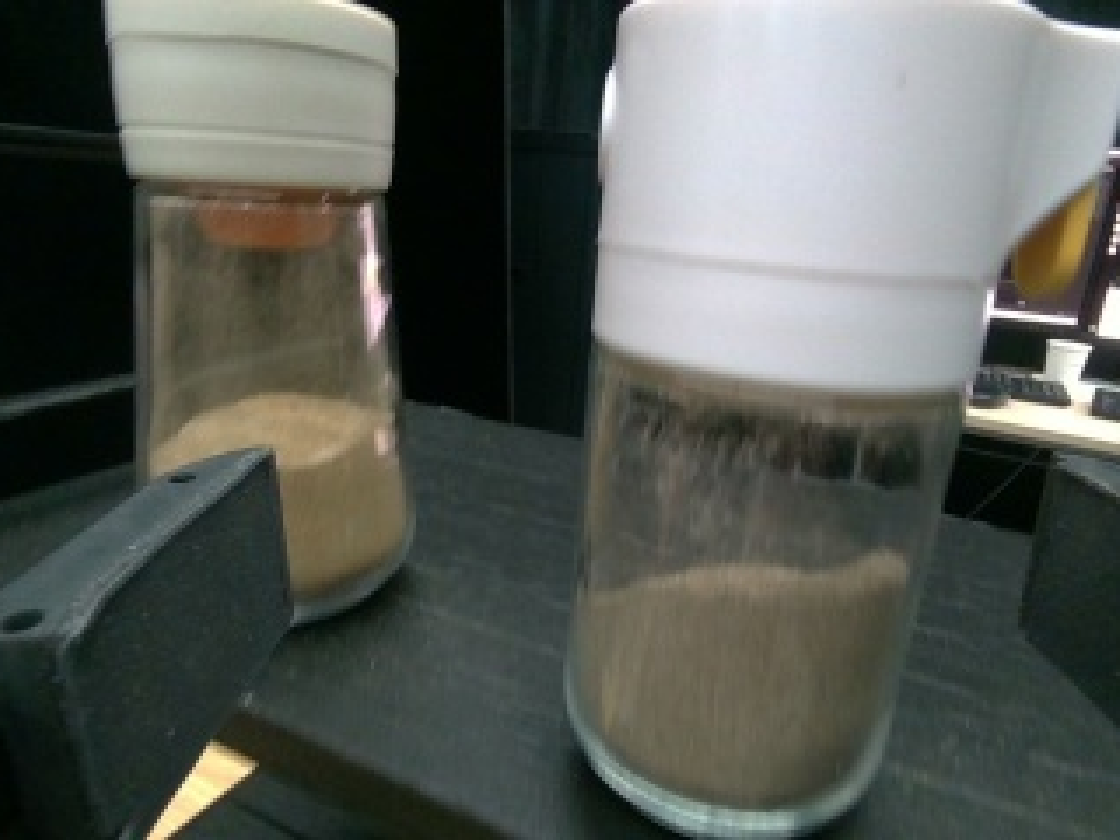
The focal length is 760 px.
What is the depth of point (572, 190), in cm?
248.3
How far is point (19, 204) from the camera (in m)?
0.95
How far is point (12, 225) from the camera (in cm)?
95.0
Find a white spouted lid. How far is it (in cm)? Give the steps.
Location: (253, 78)
Opposite edges: (117, 94), (393, 94)
Span in the image = 393 - 117 = 276 px
Physical span ≈ 5.2 cm
Depth = focal length * physical span / span in the image = 760 * 5.2 / 276 = 14.3 cm
